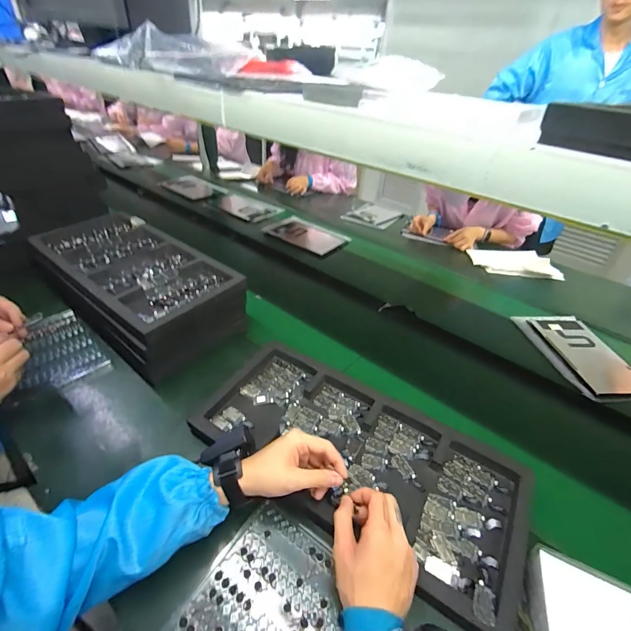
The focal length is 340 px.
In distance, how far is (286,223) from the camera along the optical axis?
4.122 ft

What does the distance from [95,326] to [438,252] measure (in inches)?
41.60

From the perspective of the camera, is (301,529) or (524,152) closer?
(524,152)

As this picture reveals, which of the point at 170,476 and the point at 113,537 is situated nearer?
the point at 113,537

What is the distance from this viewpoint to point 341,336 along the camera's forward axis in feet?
2.878

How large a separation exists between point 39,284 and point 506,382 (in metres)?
1.082

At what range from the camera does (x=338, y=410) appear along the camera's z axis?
0.591 metres

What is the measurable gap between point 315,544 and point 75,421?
45.7 centimetres

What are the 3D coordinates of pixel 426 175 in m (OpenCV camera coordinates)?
(0.116, -0.147, 0.349)

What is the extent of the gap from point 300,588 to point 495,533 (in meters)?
0.261

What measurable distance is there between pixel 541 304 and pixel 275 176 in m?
1.301

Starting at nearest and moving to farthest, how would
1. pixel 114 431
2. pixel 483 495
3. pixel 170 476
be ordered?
pixel 170 476 → pixel 483 495 → pixel 114 431

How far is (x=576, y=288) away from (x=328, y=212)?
1002 mm

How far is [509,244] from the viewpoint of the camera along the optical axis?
1270 mm

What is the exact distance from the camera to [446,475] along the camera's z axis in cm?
51.1

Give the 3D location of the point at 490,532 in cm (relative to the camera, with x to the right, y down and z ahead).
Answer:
(23.2, 28.5, 45.6)

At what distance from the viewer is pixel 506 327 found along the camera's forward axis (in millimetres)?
794

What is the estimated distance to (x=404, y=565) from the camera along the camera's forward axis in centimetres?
36.3

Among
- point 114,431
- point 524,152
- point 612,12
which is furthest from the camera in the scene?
point 612,12

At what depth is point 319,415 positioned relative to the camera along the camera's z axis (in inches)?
23.08

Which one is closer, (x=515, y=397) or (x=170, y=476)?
(x=170, y=476)

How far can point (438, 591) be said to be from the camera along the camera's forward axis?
1.307 ft

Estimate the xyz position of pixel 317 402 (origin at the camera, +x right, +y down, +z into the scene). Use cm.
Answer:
(0.4, 14.9, 60.5)
